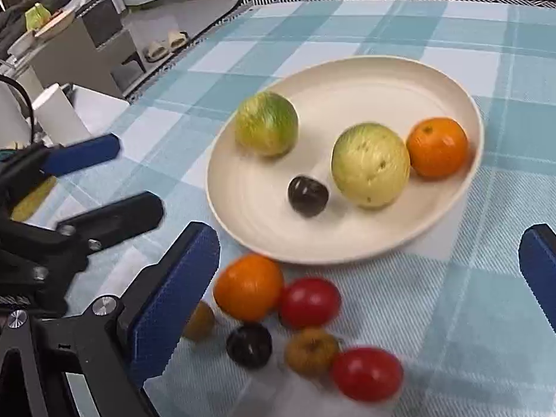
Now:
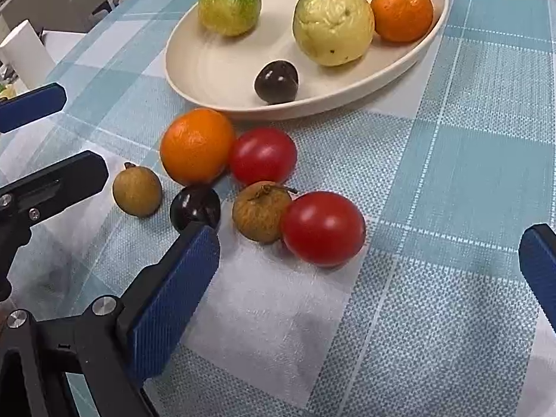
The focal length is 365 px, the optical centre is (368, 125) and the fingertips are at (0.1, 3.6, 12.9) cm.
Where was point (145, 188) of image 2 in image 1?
[199, 319]
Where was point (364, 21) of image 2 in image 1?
[399, 169]
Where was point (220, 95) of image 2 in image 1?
[263, 225]
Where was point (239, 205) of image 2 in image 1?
[292, 351]
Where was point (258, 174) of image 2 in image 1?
[306, 320]
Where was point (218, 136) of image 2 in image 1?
[268, 282]
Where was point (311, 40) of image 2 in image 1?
[348, 187]
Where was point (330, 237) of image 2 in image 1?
[372, 384]
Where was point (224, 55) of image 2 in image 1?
[264, 175]
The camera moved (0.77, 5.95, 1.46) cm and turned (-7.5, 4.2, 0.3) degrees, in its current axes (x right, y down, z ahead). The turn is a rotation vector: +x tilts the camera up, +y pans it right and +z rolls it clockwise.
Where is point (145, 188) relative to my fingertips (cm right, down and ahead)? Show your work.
In image 1: (199, 319)
Lens distortion: too large to triangulate
Depth by eye: about 16.9 cm
Right of the camera: about -12.1 cm
Down from the camera: about 3.4 cm
Offset = (right, down, depth) - fingertips = (-12.1, 3.4, 16.9) - (0.1, 3.6, 12.9) = (-12.2, -0.2, 4.0) cm
Would closing now pinch that exact spot? no
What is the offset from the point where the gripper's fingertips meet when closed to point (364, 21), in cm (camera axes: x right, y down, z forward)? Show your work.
In image 1: (399, 169)
Lens distortion: small
Without the rotation = (399, 169) rotated by (7.5, -4.2, -0.3) degrees = (372, 121)
Disparity in y = 121 - 21 = 100 px
Pixels from centre = 121 - 125 = -4 px
Depth = (focal length * move down - pixels from centre * move ahead) / disparity = (365 * 5.95 - (-4) * 1.46) / 100 = (2171.75 - (-5.84)) / 100 = 2177.59 / 100 = 21.8 cm
Right of the camera: about -0.2 cm
Down from the camera: about -6.4 cm
Offset = (right, down, depth) - fingertips = (-0.2, -6.4, 21.8) - (0.1, 3.6, 12.9) = (-0.3, -10.0, 8.9) cm
Would closing now pinch that exact spot? no
